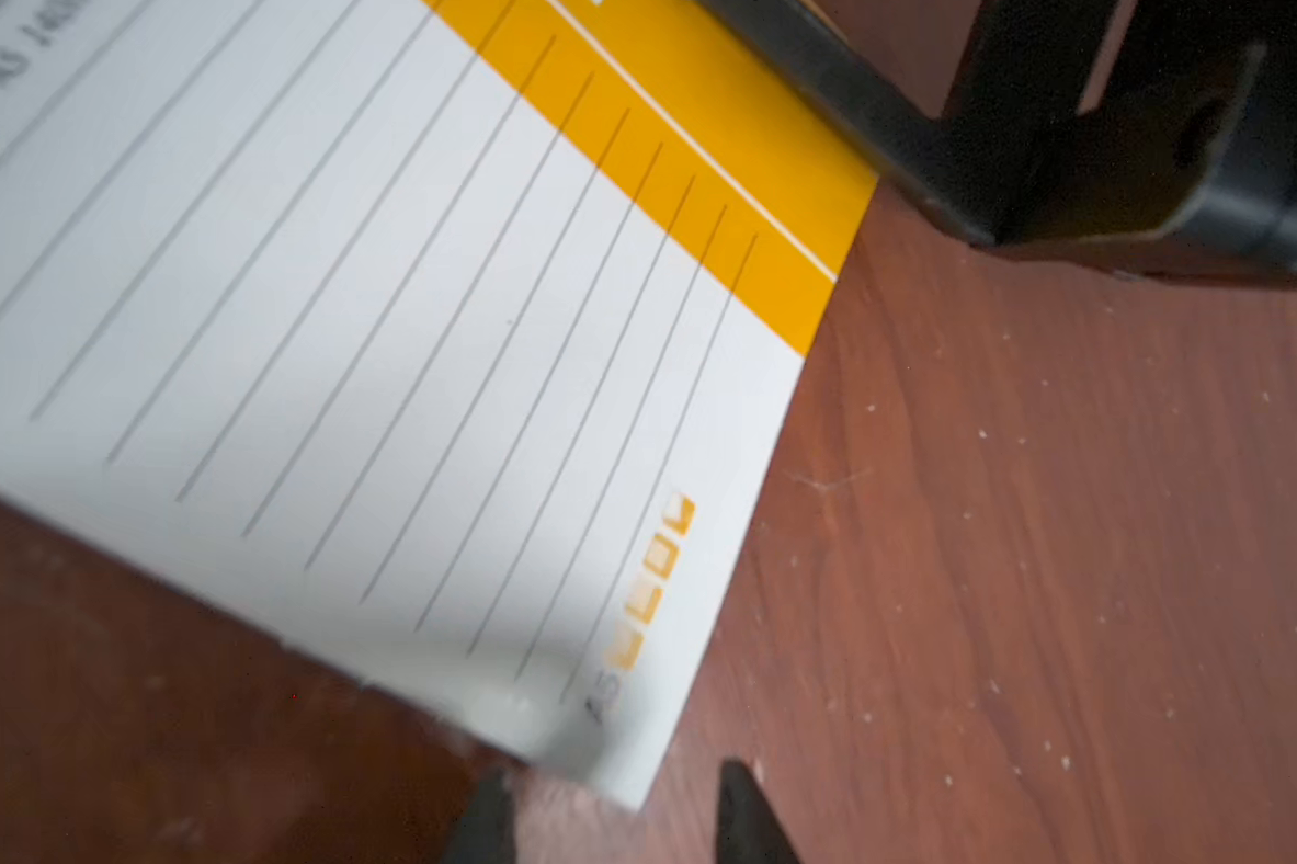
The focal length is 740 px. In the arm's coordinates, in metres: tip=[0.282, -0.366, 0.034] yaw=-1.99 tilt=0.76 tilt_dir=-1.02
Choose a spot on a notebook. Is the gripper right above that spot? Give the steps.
Notebook: at (172, 121)
Where the gripper would land: (560, 743)
Gap right in the picture ≈ -0.055 m
Gap up in the picture ≈ 0.079 m
Picture right, in the arm's axes = (cos(yaw), sin(yaw)) = (cos(-1.99), sin(-1.99)) = (-0.407, -0.913)
Picture up, in the arm's axes = (-sin(yaw), cos(yaw)) = (0.913, -0.407)
Move = gap right × picture right + gap up × picture up = -0.055 × (-0.407, -0.913) + 0.079 × (0.913, -0.407) = (0.095, 0.018) m
Target = tip + move = (0.282, -0.366) + (0.095, 0.018) = (0.377, -0.348) m
Length of the move = √(0.095² + 0.018²) = 0.097 m
Lined up (within 0.02 m)? 0.097 ≥ 0.02, so no
